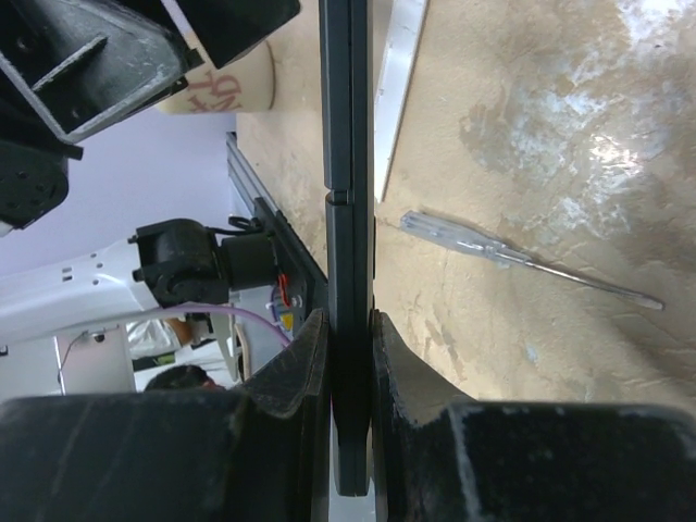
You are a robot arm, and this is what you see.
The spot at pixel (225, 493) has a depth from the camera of 35 millimeters.
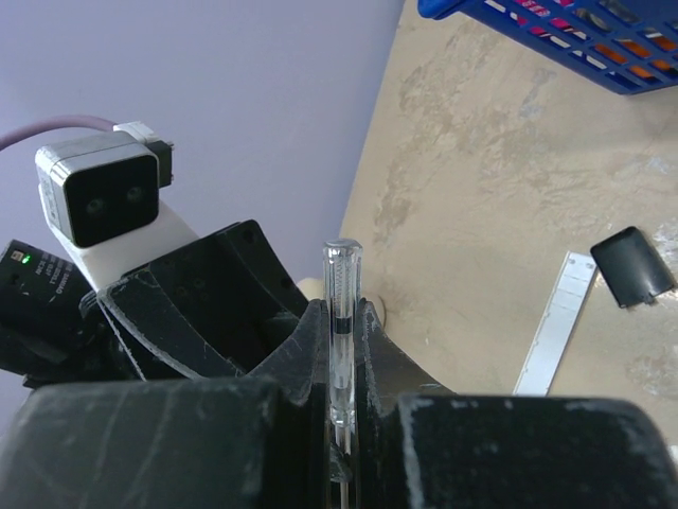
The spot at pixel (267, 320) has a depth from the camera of 207 millimeters.
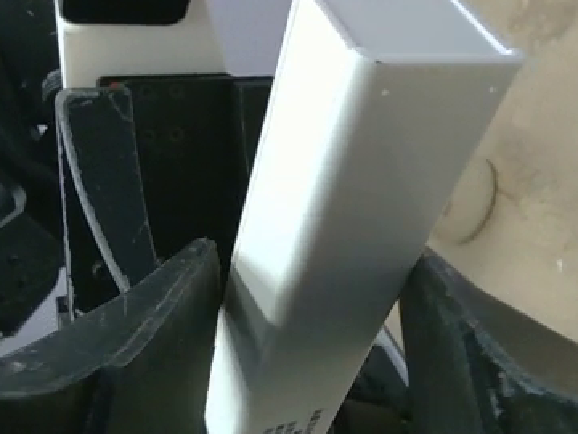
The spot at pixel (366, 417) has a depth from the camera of 460 millimeters.
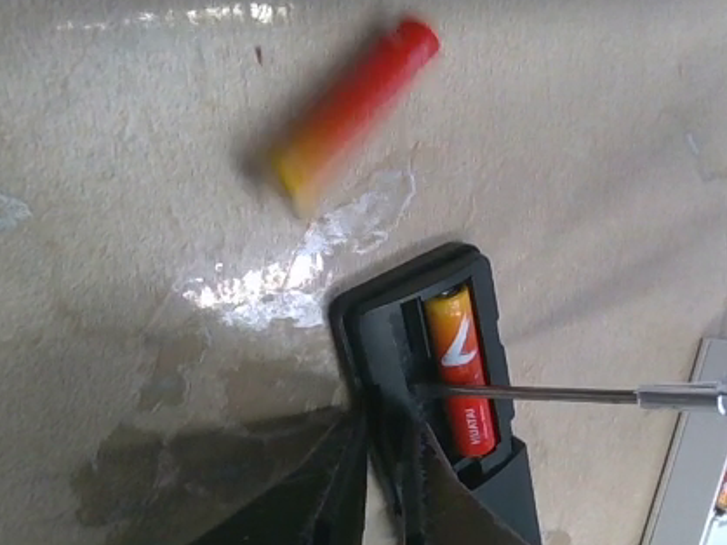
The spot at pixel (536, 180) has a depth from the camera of 167 millimeters.
